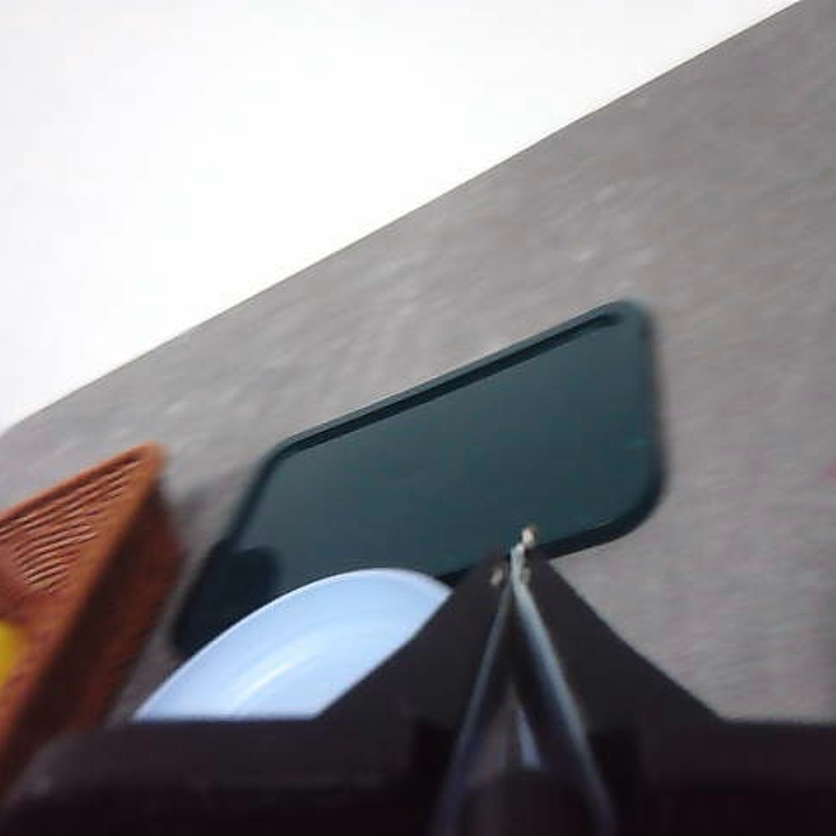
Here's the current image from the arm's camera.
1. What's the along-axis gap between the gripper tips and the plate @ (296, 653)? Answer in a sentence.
The axial distance from the jaws to the plate @ (296, 653) is 166mm.
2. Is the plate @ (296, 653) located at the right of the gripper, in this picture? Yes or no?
No
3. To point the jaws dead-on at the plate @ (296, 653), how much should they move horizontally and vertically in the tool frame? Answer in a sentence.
In gripper coordinates, pointing the fingers straight at the plate @ (296, 653) calls for a shift of 90mm to the left and 139mm down.
